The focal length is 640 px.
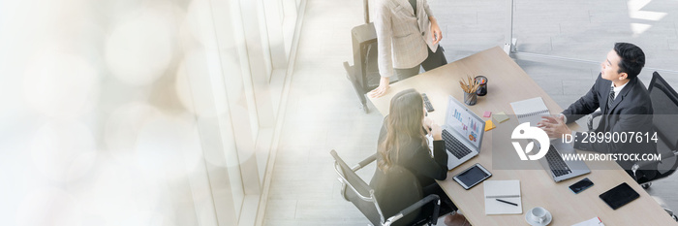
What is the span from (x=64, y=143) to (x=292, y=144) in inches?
133

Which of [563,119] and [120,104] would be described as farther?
[563,119]

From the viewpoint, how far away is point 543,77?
18.4ft

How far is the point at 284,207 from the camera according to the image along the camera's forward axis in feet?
15.3

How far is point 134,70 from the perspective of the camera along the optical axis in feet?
7.48

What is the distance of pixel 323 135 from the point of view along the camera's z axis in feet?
17.2

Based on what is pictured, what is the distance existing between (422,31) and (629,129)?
5.01 ft

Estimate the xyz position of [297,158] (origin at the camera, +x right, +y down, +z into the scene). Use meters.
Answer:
(-0.33, 0.36, 5.06)

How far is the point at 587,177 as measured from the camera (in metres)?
3.67

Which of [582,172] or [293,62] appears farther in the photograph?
[293,62]

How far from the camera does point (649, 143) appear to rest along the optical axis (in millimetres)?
3826

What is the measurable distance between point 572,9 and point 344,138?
2877 millimetres

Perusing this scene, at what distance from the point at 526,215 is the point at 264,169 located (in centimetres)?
209

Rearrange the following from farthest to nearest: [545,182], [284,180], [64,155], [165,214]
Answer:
1. [284,180]
2. [545,182]
3. [165,214]
4. [64,155]

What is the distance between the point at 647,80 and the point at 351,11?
292 cm

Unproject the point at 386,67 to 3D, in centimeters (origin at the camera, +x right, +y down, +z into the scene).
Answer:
(34, -32, 450)

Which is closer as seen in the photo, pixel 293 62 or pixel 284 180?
pixel 284 180

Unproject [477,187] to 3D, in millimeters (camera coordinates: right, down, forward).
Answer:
(803, 434, 3711)

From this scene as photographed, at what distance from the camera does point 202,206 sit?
10.5ft

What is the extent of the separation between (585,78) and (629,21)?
1.05 m

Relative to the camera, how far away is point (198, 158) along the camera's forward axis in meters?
3.12

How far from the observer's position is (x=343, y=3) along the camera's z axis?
6.84 metres

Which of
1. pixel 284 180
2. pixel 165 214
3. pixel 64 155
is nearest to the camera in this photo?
pixel 64 155
